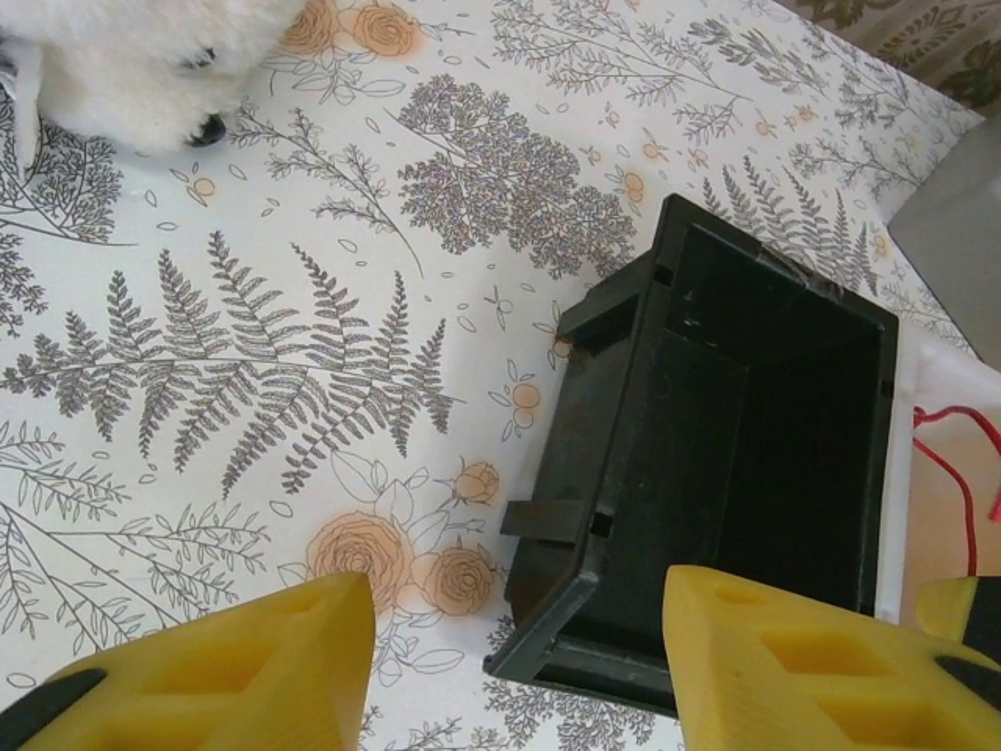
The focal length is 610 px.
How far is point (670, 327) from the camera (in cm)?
29.8
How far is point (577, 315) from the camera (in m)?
0.27
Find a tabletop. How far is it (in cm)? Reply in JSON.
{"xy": [233, 393], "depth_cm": 22.8}
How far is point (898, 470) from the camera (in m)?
0.24
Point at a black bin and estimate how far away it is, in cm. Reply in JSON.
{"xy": [626, 393], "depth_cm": 19.9}
